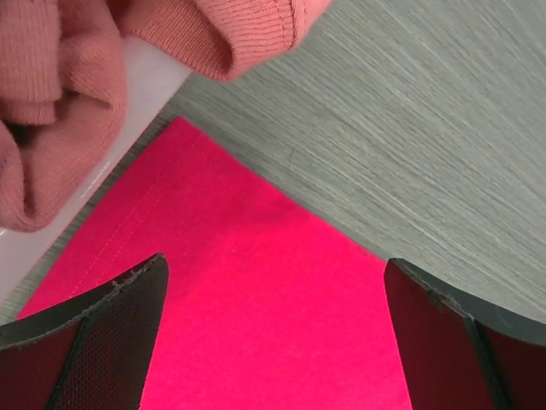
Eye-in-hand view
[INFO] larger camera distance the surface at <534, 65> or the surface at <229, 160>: the surface at <534, 65>
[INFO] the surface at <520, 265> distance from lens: 11.6in
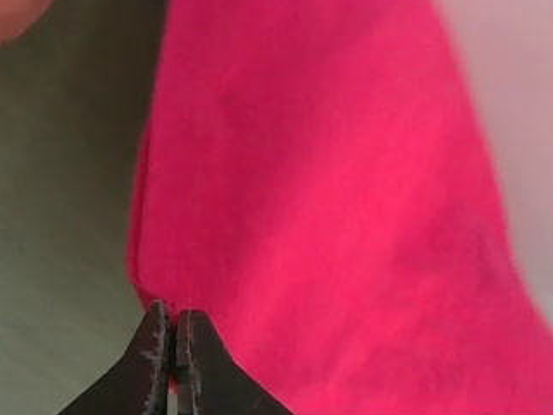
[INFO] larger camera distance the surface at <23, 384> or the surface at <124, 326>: the surface at <124, 326>
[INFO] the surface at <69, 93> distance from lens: 17.8in
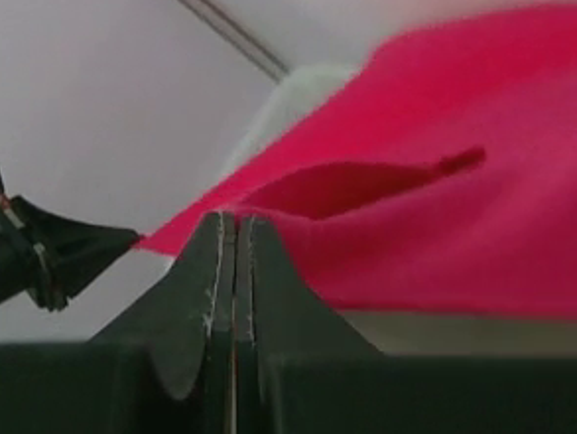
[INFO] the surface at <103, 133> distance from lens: 38.8in
